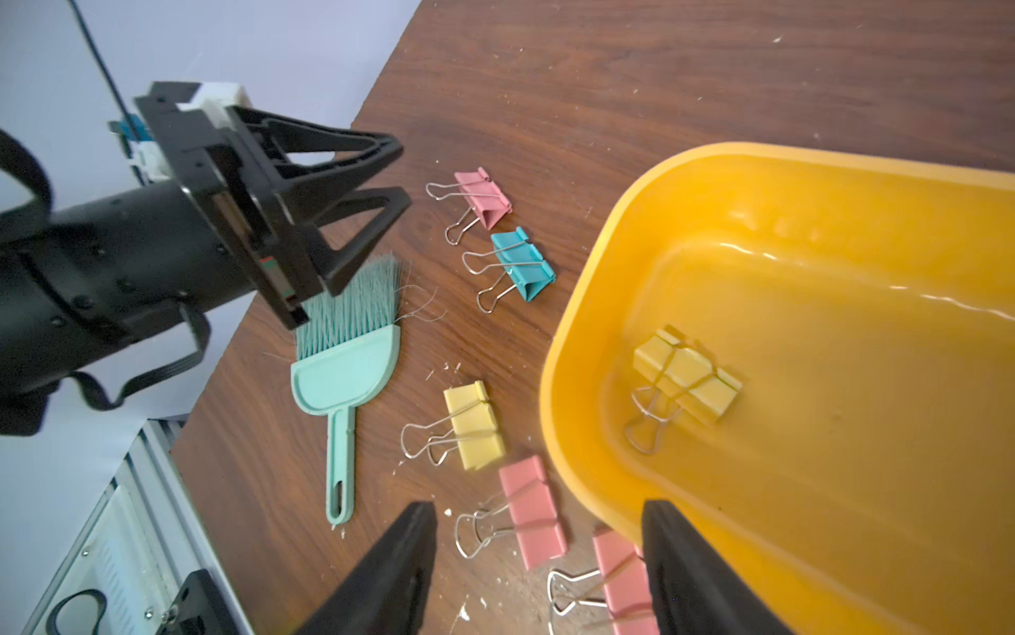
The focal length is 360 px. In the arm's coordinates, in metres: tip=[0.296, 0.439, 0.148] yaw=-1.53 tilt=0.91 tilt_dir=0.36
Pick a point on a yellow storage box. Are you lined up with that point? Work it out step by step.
Yellow storage box: at (603, 308)
Going straight down, the gripper lands at: (578, 505)
Offset right in the image ≈ 0.014 m
Offset up in the image ≈ 0.090 m
Image right, in the arm's axes = (cos(yaw), sin(yaw)) = (cos(-1.53), sin(-1.53)) = (0.041, -0.999)
Image up, in the arm's axes = (-sin(yaw), cos(yaw)) = (0.999, 0.041)
Move = offset right × image right + offset up × image up = 0.014 × (0.041, -0.999) + 0.090 × (0.999, 0.041) = (0.090, -0.010) m
Target = tip + move = (0.296, 0.439) + (0.090, -0.010) = (0.386, 0.429) m
Length of the move = √(0.090² + (-0.010)²) = 0.091 m
Lined up (within 0.02 m)? 0.091 ≥ 0.02, so no
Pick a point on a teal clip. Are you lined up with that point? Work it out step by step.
Teal clip: at (521, 264)
Going straight down, the gripper lands at: (578, 505)
Offset right in the image ≈ -0.046 m
Offset up in the image ≈ 0.144 m
Image right, in the arm's axes = (cos(yaw), sin(yaw)) = (cos(-1.53), sin(-1.53)) = (0.041, -0.999)
Image up, in the arm's axes = (-sin(yaw), cos(yaw)) = (0.999, 0.041)
Move = offset right × image right + offset up × image up = -0.046 × (0.041, -0.999) + 0.144 × (0.999, 0.041) = (0.142, 0.052) m
Target = tip + move = (0.296, 0.439) + (0.142, 0.052) = (0.438, 0.491) m
Length of the move = √(0.142² + 0.052²) = 0.151 m
Lined up (within 0.02 m)? 0.151 ≥ 0.02, so no
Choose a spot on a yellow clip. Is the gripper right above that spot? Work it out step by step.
Yellow clip: at (472, 425)
Going straight down, the gripper lands at: (578, 505)
Offset right in the image ≈ -0.082 m
Offset up in the image ≈ 0.039 m
Image right, in the arm's axes = (cos(yaw), sin(yaw)) = (cos(-1.53), sin(-1.53)) = (0.041, -0.999)
Image up, in the arm's axes = (-sin(yaw), cos(yaw)) = (0.999, 0.041)
Move = offset right × image right + offset up × image up = -0.082 × (0.041, -0.999) + 0.039 × (0.999, 0.041) = (0.036, 0.084) m
Target = tip + move = (0.296, 0.439) + (0.036, 0.084) = (0.332, 0.523) m
Length of the move = √(0.036² + 0.084²) = 0.091 m
Lined up (within 0.02 m)? 0.091 ≥ 0.02, so no
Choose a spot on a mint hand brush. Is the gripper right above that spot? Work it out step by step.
Mint hand brush: at (342, 374)
Going straight down, the gripper lands at: (578, 505)
Offset right in the image ≈ -0.221 m
Offset up in the image ≈ 0.085 m
Image right, in the arm's axes = (cos(yaw), sin(yaw)) = (cos(-1.53), sin(-1.53)) = (0.041, -0.999)
Image up, in the arm's axes = (-sin(yaw), cos(yaw)) = (0.999, 0.041)
Move = offset right × image right + offset up × image up = -0.221 × (0.041, -0.999) + 0.085 × (0.999, 0.041) = (0.076, 0.224) m
Target = tip + move = (0.296, 0.439) + (0.076, 0.224) = (0.372, 0.663) m
Length of the move = √(0.076² + 0.224²) = 0.237 m
Lined up (within 0.02 m)? 0.237 ≥ 0.02, so no
